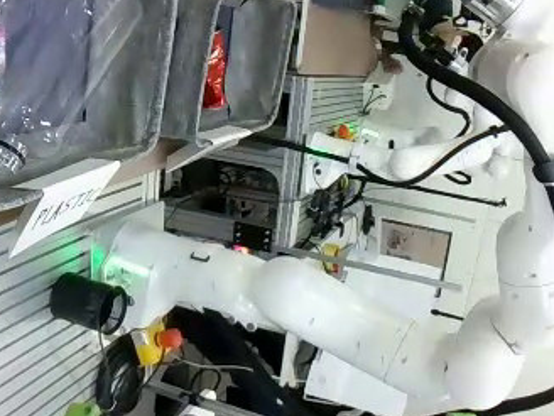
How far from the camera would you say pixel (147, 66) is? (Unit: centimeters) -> 69.2 centimetres
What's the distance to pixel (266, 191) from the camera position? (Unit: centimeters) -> 240.2 centimetres
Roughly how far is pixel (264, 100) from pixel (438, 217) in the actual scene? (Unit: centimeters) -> 251.4 centimetres
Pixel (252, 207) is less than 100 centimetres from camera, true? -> no
